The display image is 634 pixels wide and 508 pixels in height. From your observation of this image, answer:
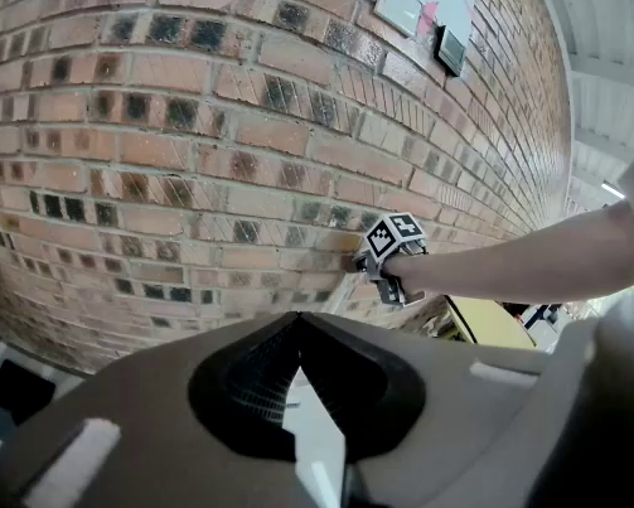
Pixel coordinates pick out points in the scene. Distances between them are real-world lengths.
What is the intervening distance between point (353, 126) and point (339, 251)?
27.1cm

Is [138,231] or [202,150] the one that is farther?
[138,231]

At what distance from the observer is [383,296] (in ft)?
1.24

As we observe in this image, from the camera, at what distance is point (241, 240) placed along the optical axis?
0.34m

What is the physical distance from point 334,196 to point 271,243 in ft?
0.51

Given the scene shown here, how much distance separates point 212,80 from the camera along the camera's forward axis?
16.9cm

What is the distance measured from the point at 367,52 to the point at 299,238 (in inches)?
14.44

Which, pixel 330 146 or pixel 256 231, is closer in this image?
pixel 330 146

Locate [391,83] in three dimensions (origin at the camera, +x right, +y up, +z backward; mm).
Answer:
(141, 296, -248)

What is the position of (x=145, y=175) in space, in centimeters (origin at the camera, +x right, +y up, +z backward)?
(-26.4, 11.2, -21.0)

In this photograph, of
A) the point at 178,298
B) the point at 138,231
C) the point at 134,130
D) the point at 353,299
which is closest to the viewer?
the point at 134,130

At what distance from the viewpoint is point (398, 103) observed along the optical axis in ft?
0.91

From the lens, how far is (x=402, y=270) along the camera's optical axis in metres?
0.32

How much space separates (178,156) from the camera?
216 millimetres

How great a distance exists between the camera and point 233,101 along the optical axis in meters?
0.20

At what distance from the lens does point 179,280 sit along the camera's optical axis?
0.34m

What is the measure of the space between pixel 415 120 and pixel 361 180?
175mm
